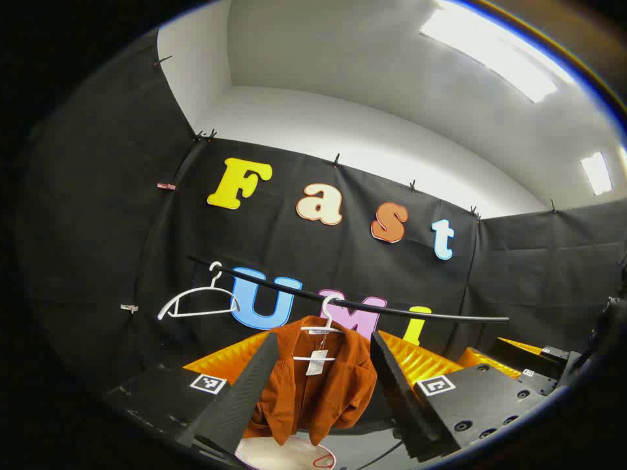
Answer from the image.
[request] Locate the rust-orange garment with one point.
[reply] 317,382
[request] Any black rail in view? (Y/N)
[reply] Y
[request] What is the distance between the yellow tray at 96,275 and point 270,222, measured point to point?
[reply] No yellow tray in view, so I can't say.
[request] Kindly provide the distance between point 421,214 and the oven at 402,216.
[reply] This image doesn't seem to have an oven in it.
